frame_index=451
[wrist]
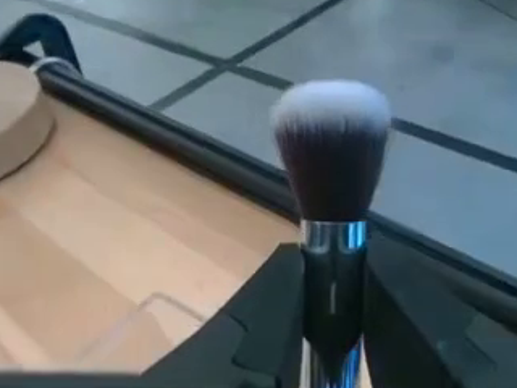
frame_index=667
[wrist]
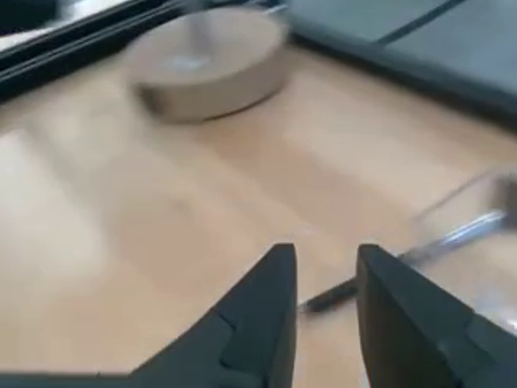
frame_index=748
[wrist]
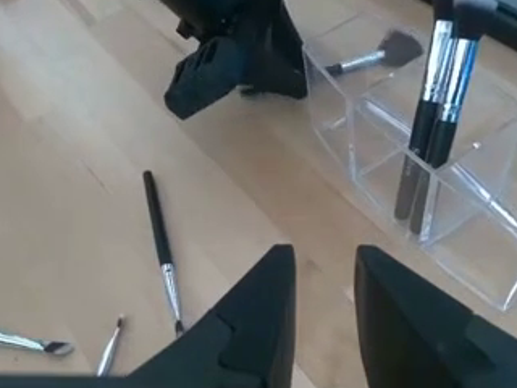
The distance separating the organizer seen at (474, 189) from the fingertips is 25 cm.
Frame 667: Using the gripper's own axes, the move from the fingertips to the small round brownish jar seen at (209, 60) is 7 cm to the left, 0 cm up and 33 cm forward.
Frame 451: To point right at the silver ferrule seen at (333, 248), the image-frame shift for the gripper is up.
